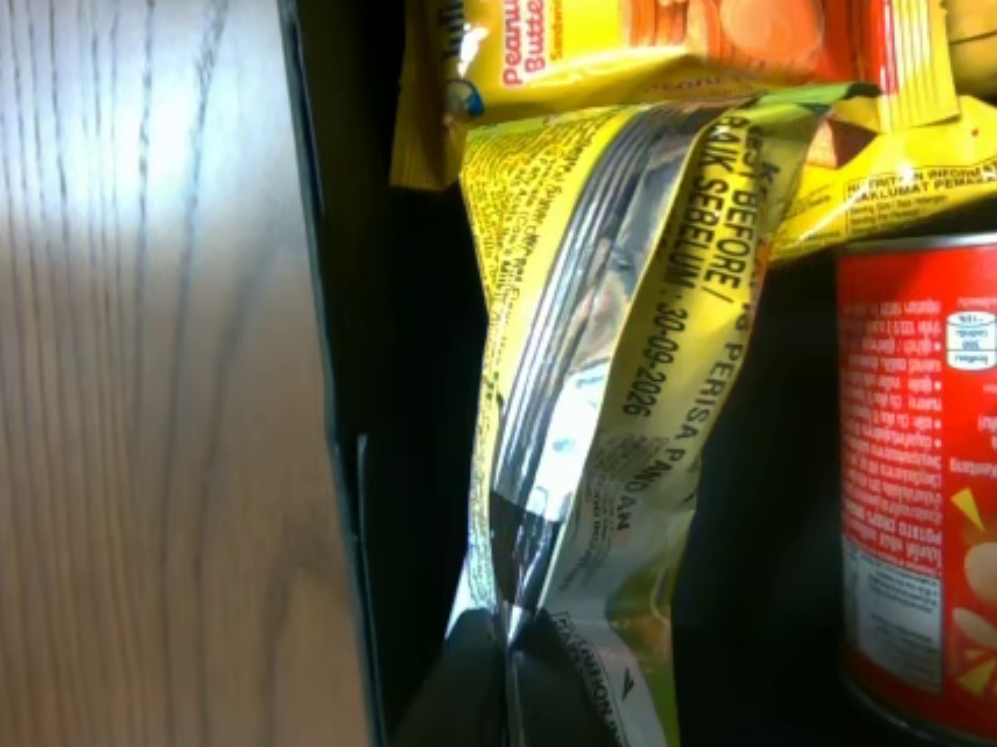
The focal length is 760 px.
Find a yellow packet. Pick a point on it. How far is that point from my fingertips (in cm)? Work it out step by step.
Where the fingertips would meet: pixel (490, 664), depth ≈ 9.5 cm
Yellow packet: pixel (532, 45), depth ≈ 16.2 cm
Ahead = object depth - fingertip depth = 16.2 - 9.5 = 6.7 cm
Right of the fingertips ≈ 0.9 cm
Down from the fingertips ≈ -10.8 cm
Straight-line distance = √(ahead² + right² + down²) = √(6.7² + 0.9² + (-10.8)²) = 12.7 cm
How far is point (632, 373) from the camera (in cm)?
9.1
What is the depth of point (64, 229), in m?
0.215
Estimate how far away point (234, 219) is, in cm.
21.0
